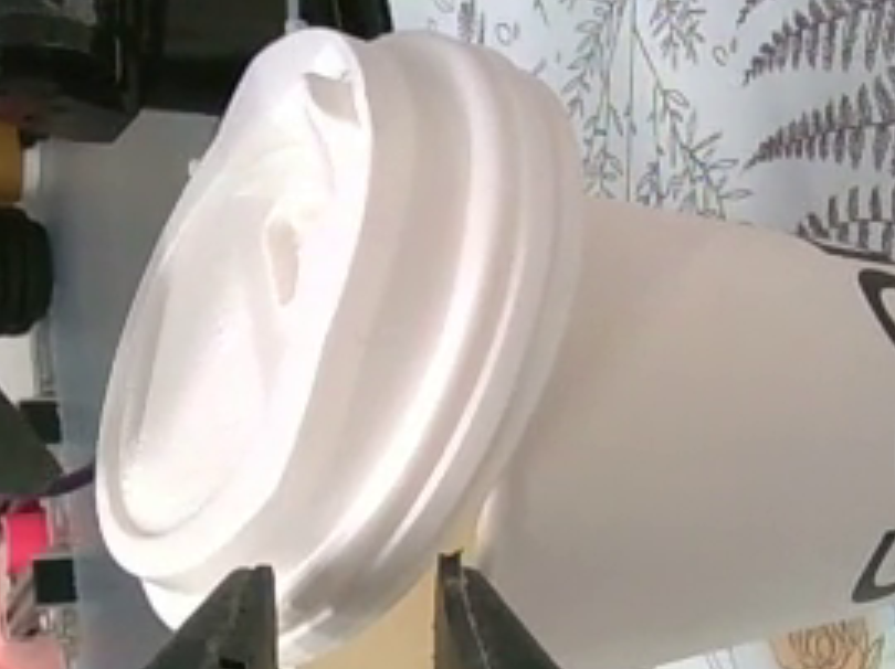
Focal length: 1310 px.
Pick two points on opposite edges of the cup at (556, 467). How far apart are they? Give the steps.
True size ≈ 12.2 cm
Edges: (152, 264), (847, 614)
Size in the image = √((847 - 152)² + (614 - 264)²) = 778 px
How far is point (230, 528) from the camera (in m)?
0.156
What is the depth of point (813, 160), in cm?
25.2
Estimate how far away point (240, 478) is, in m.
0.157
